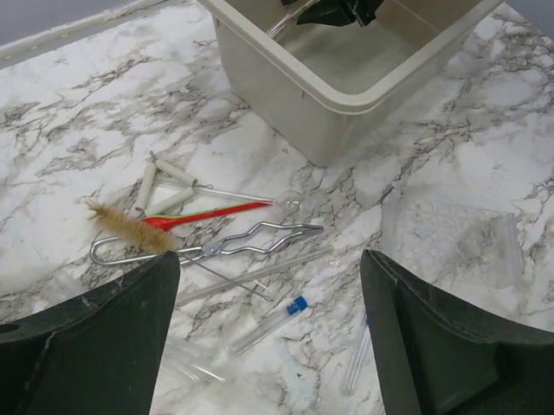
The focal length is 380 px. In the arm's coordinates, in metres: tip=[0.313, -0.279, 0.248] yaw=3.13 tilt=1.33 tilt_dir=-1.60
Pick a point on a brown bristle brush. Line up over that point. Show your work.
Brown bristle brush: pixel (129, 228)
Spot straight below the gripper: (262, 339)
Error right in the image ≈ -0.134 m
Error up in the image ≈ 0.100 m
Image right, in the arm's axes = (cos(yaw), sin(yaw)) = (cos(3.13), sin(3.13)) = (-1.000, 0.012)
Image up, in the arm's axes = (-sin(yaw), cos(yaw)) = (-0.012, -1.000)
Move = error right × image right + error up × image up = -0.134 × (-1.000, 0.012) + 0.100 × (-0.012, -1.000) = (0.133, -0.102) m
New position = tip + move = (0.313, -0.279) + (0.133, -0.102) = (0.446, -0.381) m
Length of the move = √(0.133² + (-0.102)²) = 0.168 m
Lined up before the move (within 0.02 m)? 0.168 ≥ 0.02, so no
